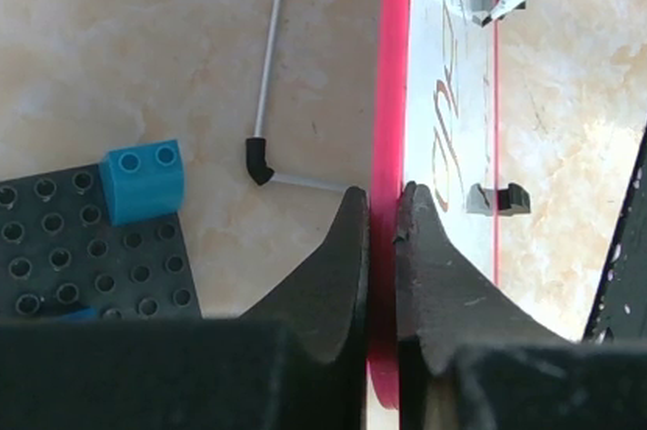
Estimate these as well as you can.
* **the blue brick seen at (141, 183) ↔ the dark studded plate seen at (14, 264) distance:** 6.3 cm
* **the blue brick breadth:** 3.4 cm
